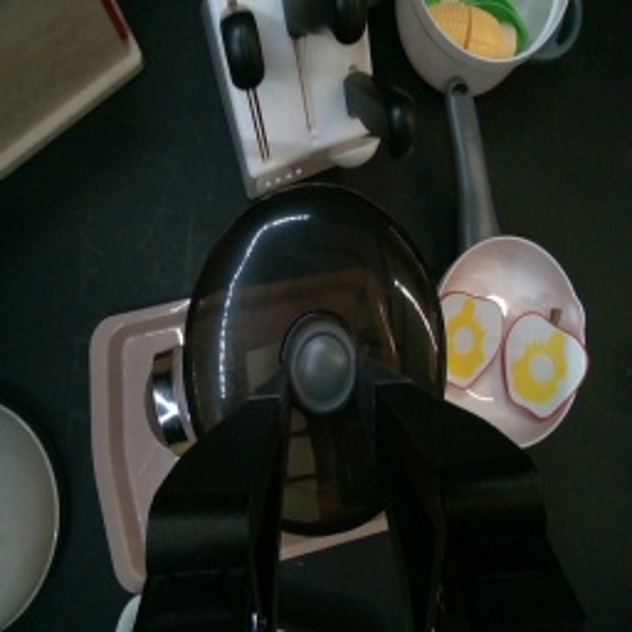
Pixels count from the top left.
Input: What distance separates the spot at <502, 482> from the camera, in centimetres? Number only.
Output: 7.2
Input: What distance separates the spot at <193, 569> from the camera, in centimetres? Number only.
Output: 7.0
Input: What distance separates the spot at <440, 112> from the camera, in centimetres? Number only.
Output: 33.8
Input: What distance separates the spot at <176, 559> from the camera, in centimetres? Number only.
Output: 6.9
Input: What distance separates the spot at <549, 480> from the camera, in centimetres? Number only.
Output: 33.4
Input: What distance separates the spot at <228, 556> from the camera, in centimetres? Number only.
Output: 7.0
